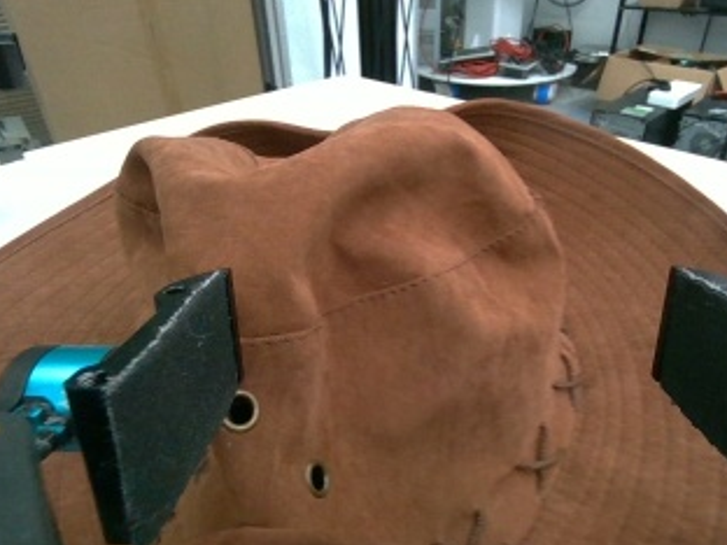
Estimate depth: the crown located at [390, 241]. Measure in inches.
Looks like 5.3 inches.
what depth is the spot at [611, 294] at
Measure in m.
Somewhere near 0.229 metres.
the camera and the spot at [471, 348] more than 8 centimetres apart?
yes
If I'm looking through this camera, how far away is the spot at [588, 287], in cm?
Its depth is about 23.7 centimetres.
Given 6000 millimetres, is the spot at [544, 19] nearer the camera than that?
yes
